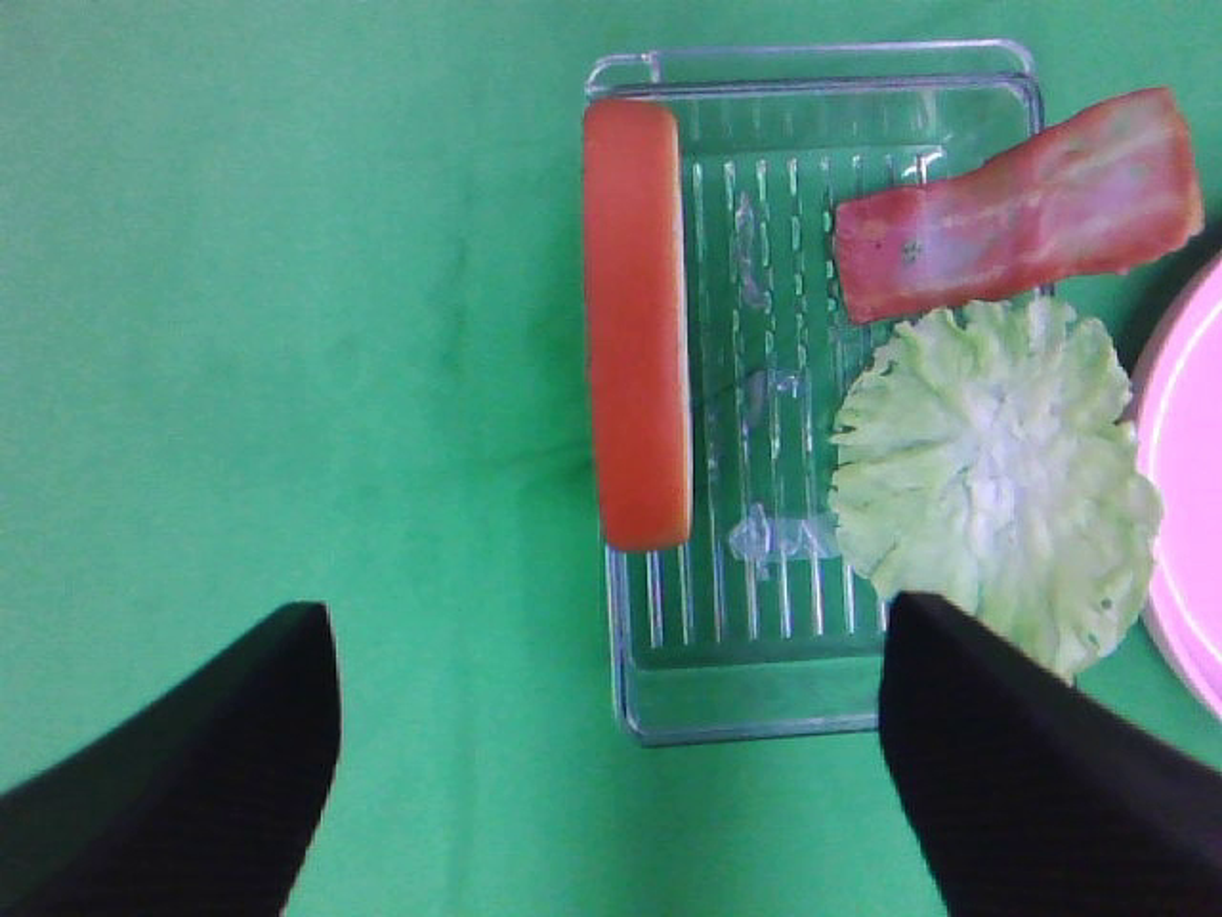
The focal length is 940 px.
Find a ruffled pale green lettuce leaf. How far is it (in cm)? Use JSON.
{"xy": [993, 480], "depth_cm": 30.0}
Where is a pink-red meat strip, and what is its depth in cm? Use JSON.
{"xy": [1024, 201], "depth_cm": 28.3}
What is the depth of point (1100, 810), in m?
0.074
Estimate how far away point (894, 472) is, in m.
0.315
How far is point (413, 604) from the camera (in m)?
0.311
